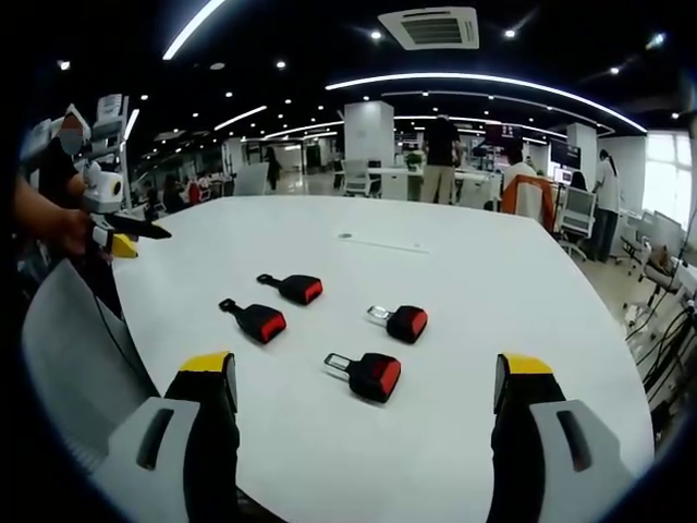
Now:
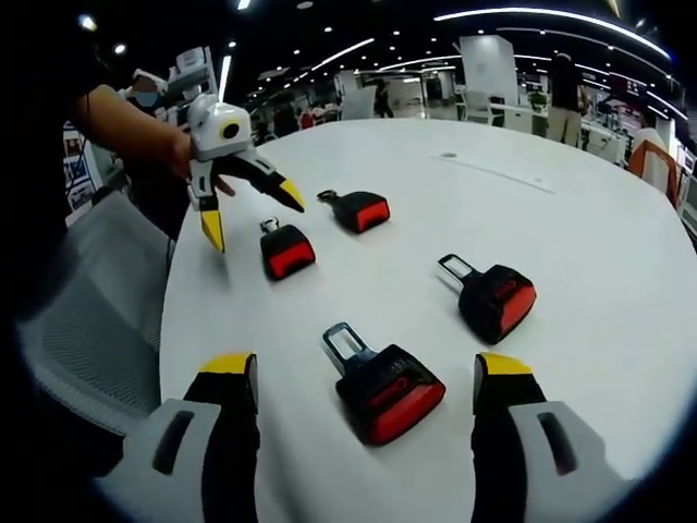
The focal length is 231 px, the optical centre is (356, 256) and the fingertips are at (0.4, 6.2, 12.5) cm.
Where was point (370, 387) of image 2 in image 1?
[369, 369]
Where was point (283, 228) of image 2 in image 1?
[253, 306]
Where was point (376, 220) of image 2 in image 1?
[315, 294]
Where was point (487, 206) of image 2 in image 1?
[383, 273]
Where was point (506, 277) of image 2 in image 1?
[408, 309]
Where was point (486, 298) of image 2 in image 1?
[401, 321]
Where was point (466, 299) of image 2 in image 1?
[390, 325]
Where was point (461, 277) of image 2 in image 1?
[382, 317]
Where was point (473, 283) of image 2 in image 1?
[391, 317]
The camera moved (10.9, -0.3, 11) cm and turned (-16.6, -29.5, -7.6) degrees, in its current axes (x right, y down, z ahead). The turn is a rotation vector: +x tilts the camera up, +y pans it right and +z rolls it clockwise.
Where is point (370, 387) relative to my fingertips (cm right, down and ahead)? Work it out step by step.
Same point in image 1: (369, 369)
Lens distortion: large, but it mostly cancels out here
Corrected for the turn = (369, 369) rotated by (16.6, 29.5, 7.6) degrees = (483, 313)
Disparity in x = 483 - 370 = 113 px
Pixels from centre = 483 - 356 = 127 px
Depth = (focal length * move right - pixels from centre * move ahead) / disparity = (231 * 10.9 - 127 * 11) / 113 = (2517.9 - 1397) / 113 = 1120.9 / 113 = 9.9 cm
Right of the camera ≈ 0.7 cm
Down from the camera ≈ 6.4 cm
Offset = (right, down, depth) - fingertips = (0.7, 6.4, 9.9) - (0.4, 6.2, 12.5) = (0.3, 0.2, -2.6) cm
Between the fingers? maybe
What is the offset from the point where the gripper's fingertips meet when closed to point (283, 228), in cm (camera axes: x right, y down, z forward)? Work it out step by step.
Same point in image 1: (253, 306)
Lens distortion: too large to triangulate
Depth by eye ≈ 25.8 cm
Right of the camera ≈ -8.4 cm
Down from the camera ≈ -3.3 cm
Offset = (right, down, depth) - fingertips = (-8.4, -3.3, 25.8) - (0.4, 6.2, 12.5) = (-8.8, -9.5, 13.3) cm
Between the fingers? no
